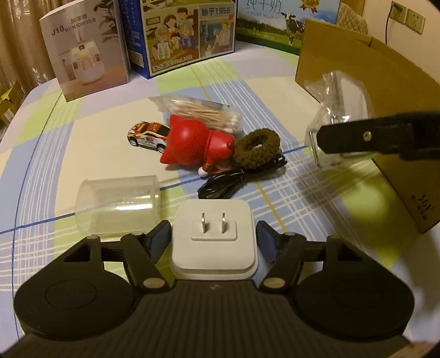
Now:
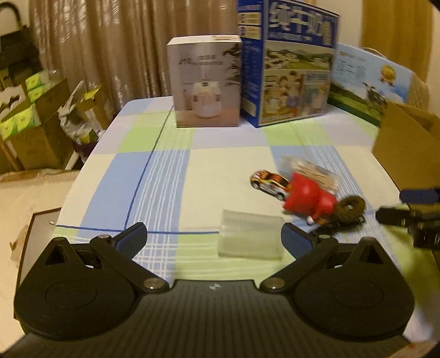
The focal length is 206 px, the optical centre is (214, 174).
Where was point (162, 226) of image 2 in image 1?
[42, 215]
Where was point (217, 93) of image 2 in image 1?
[95, 52]
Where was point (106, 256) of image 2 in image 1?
on the gripper
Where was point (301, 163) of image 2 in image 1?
[180, 101]
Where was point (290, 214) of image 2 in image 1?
[176, 169]
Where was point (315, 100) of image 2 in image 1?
[218, 36]
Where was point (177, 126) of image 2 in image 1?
[67, 100]
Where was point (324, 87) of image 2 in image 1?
[228, 21]
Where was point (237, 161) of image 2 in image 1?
[119, 120]
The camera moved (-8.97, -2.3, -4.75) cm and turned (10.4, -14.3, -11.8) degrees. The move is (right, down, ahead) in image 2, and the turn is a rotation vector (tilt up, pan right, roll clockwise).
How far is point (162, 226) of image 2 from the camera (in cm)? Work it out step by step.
Same point in image 1: (42, 215)
Lens distortion: too large to triangulate
Estimated depth ≈ 24.9 cm
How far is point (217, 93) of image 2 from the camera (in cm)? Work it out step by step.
Same point in image 1: (95, 52)
Lens distortion: too large to triangulate
Estimated depth ≈ 37.6 cm
